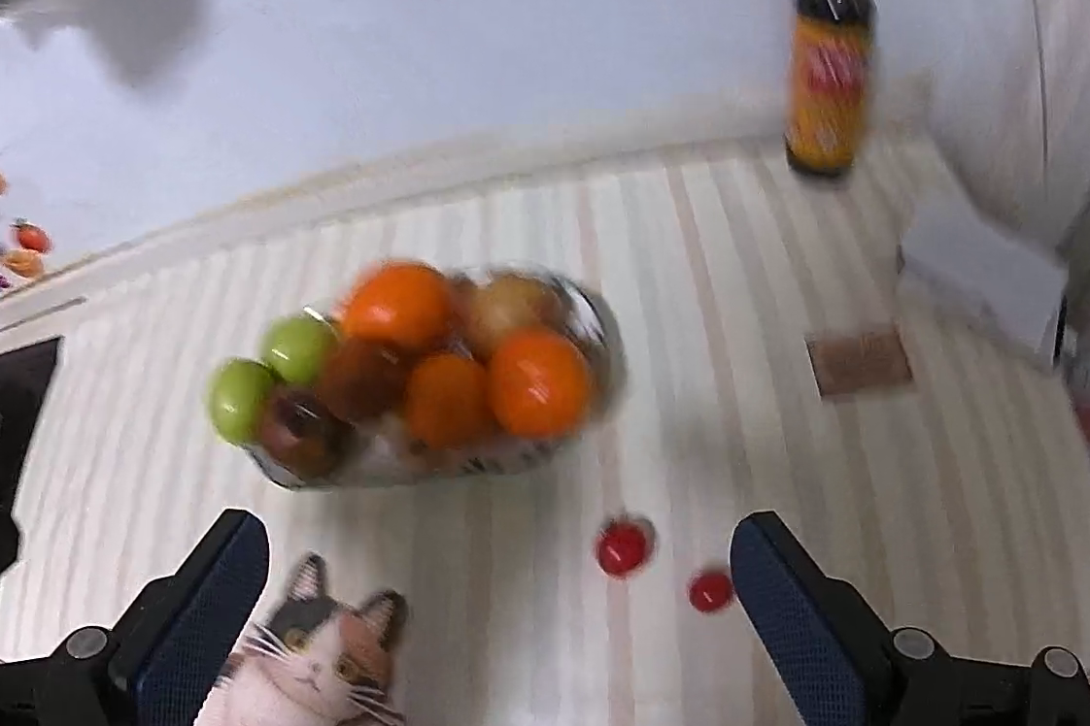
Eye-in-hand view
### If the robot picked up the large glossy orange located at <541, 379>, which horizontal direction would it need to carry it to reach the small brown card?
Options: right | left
right

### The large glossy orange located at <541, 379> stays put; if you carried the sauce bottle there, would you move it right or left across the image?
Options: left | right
left

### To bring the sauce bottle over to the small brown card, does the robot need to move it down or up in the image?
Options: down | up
down

